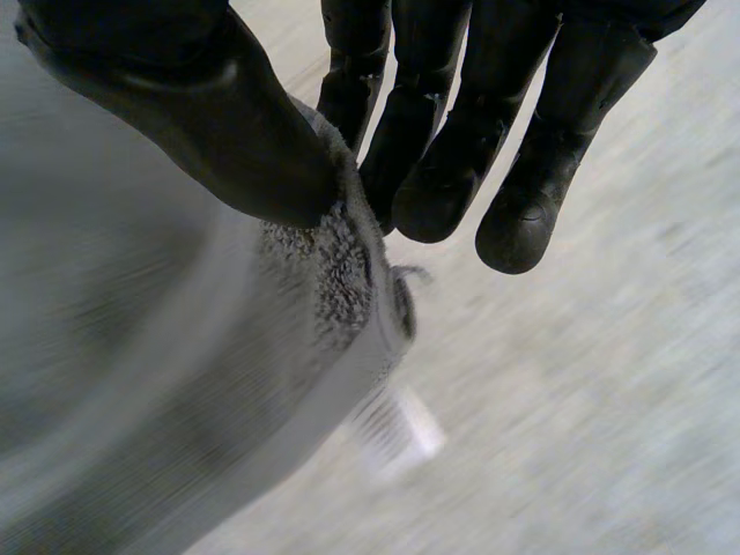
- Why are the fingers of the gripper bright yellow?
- They aren't yellow; they're black.
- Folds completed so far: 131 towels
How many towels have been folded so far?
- 131 towels
- Has point (614, 253) got more than 40 in of space between it and the camera?
- No
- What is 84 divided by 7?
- 12
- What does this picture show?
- It shows a close view of black mechanical fingers gripping a fuzzy gray cloth, with a pale, blurry surface behind.
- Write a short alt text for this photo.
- A black robotic hand pinches the edge of a gray cloth above a pale surface.
- distance from camera to point (695, 401)?
- It's 20.3 in away.
- What is the distance between the camera and the white label @ (399, 429)?
- Roughly 21.0 in.
